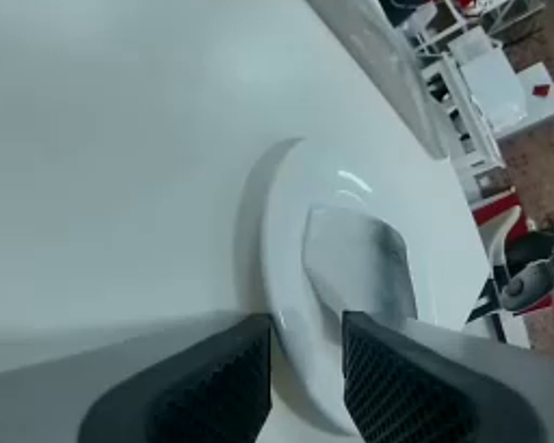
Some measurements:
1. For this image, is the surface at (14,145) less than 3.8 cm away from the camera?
no
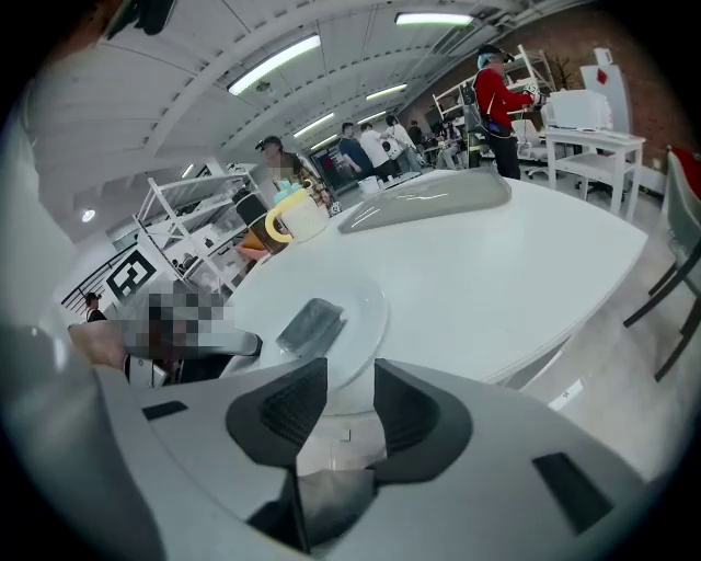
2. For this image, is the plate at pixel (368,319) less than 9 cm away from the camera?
no
